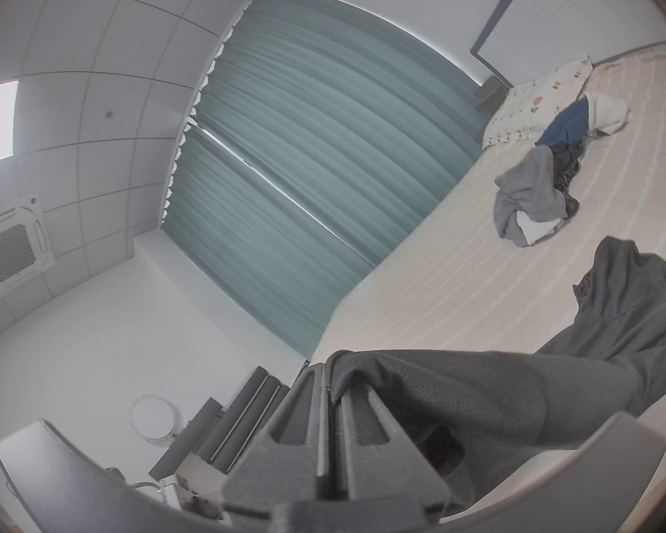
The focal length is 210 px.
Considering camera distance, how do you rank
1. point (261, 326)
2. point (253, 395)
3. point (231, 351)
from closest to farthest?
1. point (253, 395)
2. point (231, 351)
3. point (261, 326)

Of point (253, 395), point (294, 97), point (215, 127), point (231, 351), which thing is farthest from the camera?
point (231, 351)

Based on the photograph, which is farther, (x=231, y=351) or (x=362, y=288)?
(x=231, y=351)

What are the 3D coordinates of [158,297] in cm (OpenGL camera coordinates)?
(-229.7, -43.4, -222.1)

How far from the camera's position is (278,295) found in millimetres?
2320

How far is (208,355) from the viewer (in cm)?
220.9

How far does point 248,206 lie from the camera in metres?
1.940

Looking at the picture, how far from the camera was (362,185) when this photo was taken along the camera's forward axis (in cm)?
158.5

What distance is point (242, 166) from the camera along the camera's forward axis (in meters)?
1.769

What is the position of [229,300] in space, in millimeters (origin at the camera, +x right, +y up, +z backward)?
(-1359, -460, -2544)

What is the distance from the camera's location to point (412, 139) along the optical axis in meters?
1.336

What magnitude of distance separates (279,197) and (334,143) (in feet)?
2.257

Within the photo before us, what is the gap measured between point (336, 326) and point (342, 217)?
0.909 meters

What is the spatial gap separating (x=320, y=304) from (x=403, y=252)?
1.245m

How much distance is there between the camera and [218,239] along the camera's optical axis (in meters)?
2.238

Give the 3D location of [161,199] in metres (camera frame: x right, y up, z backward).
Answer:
(-2.273, 0.871, -2.164)

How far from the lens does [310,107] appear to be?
140.2 cm

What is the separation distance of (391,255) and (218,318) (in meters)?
2.143

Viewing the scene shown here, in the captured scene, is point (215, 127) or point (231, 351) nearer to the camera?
point (215, 127)

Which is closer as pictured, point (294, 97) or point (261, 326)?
point (294, 97)

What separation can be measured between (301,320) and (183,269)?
1.710m

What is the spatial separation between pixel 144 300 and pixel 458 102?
3.856m

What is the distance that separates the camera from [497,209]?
46.9 centimetres
